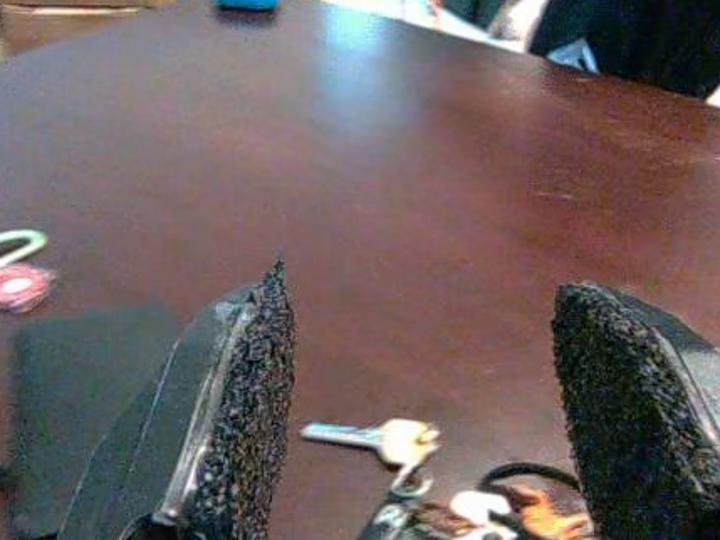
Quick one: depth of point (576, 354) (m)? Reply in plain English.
Somewhere near 0.104 m.
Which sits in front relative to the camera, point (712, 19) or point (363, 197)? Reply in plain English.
Point (363, 197) is closer to the camera.
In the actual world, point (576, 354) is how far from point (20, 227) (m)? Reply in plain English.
My estimate is 0.320 m.
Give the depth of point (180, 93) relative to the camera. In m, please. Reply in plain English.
Depth: 0.500 m.
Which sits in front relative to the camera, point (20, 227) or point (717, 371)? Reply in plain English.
That's point (717, 371).
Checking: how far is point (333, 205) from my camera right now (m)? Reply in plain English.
About 0.391 m from the camera.
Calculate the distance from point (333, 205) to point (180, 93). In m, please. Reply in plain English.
Best guess: 0.187 m.
